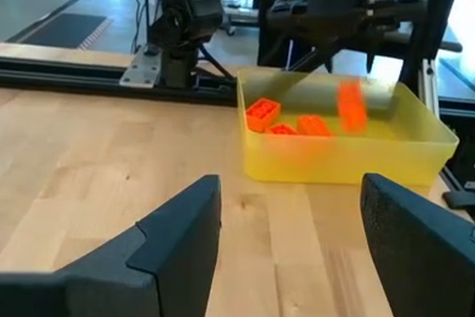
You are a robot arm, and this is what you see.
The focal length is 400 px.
(1) Quick one: lateral offset from the jaws to the yellow tray located at column 349, row 155 in metres?
Solution: 0.097 meters to the right.
(2) how much further does the gripper need to advance to be level with the yellow tray located at column 349, row 155
[metres]
Solution: 0.312 meters.
